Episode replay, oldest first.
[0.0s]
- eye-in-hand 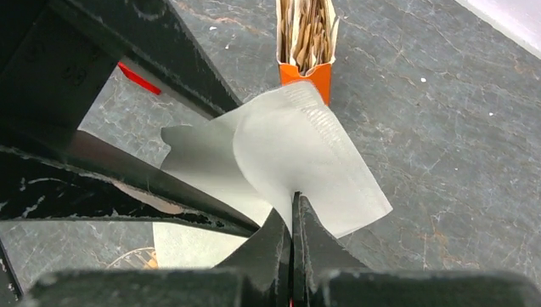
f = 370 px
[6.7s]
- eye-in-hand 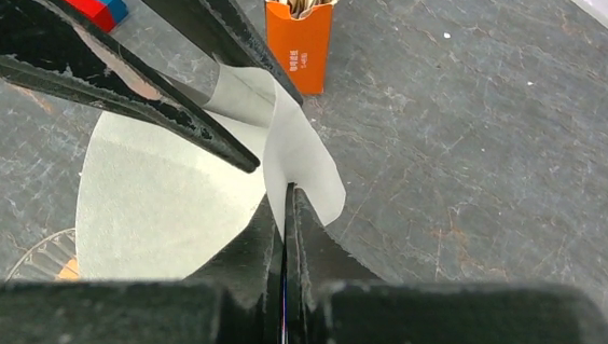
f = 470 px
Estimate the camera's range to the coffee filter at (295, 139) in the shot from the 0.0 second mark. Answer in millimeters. 135
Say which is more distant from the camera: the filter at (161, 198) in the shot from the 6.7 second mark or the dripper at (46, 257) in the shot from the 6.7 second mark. dripper
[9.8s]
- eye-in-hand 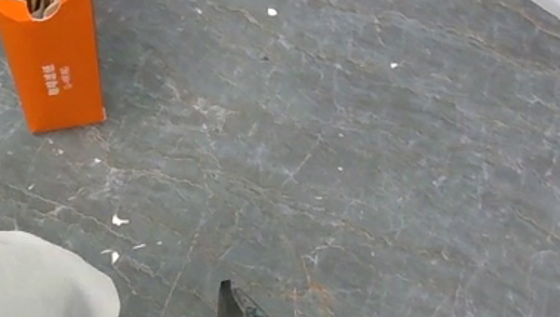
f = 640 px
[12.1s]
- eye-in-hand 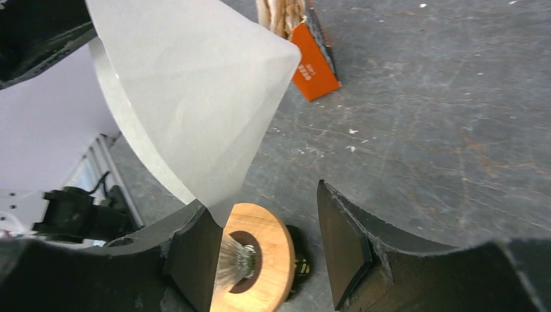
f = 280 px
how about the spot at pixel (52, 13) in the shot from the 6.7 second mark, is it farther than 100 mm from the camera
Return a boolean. False
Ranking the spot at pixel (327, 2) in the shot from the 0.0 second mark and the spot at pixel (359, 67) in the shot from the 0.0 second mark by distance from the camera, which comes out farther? spot at pixel (359, 67) in the shot from the 0.0 second mark
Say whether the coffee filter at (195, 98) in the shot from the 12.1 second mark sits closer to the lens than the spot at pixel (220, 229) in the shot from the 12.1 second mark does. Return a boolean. True
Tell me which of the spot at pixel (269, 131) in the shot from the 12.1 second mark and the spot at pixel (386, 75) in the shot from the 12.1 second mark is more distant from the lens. spot at pixel (269, 131) in the shot from the 12.1 second mark
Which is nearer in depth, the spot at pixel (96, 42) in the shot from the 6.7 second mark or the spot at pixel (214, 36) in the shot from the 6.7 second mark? spot at pixel (96, 42) in the shot from the 6.7 second mark
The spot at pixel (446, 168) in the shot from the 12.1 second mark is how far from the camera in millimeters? 303
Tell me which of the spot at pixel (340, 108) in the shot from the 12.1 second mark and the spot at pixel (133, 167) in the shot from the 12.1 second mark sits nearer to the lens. spot at pixel (340, 108) in the shot from the 12.1 second mark
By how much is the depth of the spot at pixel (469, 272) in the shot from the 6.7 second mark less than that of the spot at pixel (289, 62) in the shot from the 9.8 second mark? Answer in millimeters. 79
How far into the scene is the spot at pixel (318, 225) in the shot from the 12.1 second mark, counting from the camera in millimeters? 355
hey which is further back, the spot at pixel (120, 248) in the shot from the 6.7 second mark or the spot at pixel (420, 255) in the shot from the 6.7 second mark spot at pixel (420, 255) in the shot from the 6.7 second mark
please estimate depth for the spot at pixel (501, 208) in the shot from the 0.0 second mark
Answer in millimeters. 402
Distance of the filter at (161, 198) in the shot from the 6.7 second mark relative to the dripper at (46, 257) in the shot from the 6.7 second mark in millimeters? 315
